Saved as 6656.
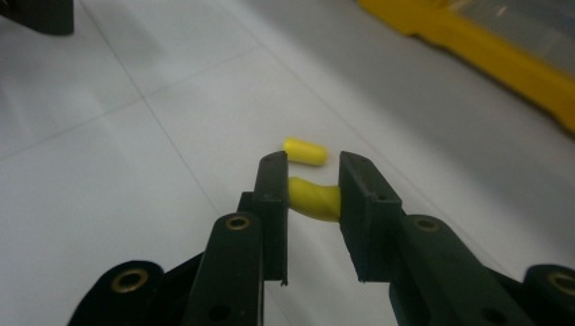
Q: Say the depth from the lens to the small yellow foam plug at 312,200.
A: 3.5 inches or so.
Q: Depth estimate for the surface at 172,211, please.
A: Somewhere near 5.9 inches.
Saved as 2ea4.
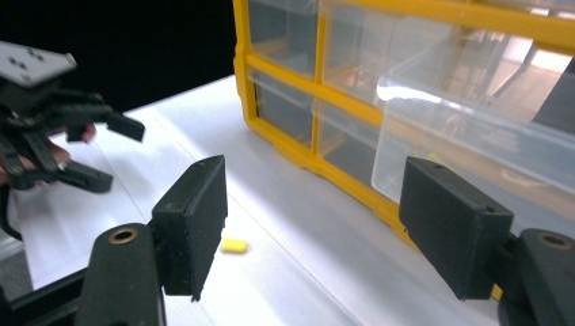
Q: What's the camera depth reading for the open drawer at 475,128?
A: That's 4.8 inches.
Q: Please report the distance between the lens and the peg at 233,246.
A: Depth: 11.4 inches.
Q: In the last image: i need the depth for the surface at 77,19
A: It's roughly 32.8 inches from the lens.
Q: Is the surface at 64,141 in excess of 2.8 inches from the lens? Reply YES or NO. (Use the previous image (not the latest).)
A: YES.
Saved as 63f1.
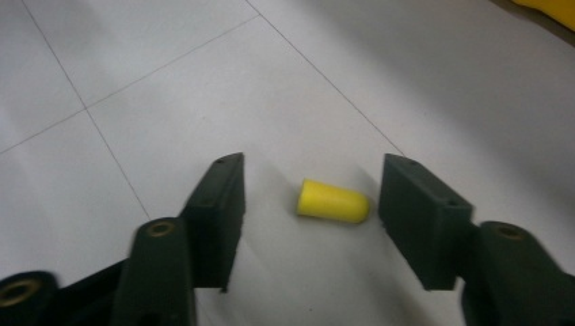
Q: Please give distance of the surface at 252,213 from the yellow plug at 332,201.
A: Around 1.2 inches, point to point.
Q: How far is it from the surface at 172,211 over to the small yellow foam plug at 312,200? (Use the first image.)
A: Roughly 3.6 inches.
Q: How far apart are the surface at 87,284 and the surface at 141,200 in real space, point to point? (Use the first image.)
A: Somewhere around 1.7 inches.
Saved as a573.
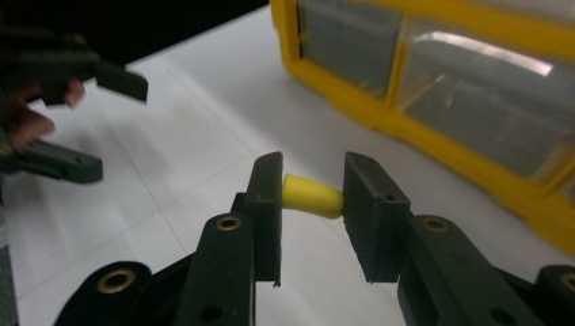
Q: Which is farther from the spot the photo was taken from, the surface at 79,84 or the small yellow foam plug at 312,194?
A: The surface at 79,84 lies farther out.
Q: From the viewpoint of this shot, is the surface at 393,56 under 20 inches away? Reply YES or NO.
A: YES.
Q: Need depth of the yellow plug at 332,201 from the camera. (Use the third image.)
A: Looks like 3.9 inches.
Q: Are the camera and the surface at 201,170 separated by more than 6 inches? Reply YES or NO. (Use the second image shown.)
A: NO.
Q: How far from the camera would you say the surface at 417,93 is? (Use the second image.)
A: Approximately 5.2 inches.
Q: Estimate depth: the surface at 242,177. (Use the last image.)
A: Roughly 10.0 inches.
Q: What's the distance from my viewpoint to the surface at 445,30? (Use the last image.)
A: Roughly 6.9 inches.
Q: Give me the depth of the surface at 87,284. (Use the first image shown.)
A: It's roughly 5.1 inches from the lens.
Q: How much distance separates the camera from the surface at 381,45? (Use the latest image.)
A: Roughly 8.9 inches from the viewpoint.
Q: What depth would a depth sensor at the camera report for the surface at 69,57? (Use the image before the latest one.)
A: Maybe 5.4 inches.
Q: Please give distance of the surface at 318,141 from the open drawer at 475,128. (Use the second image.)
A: Roughly 9.4 inches in a straight line.
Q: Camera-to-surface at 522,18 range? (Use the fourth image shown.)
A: 5.8 inches.
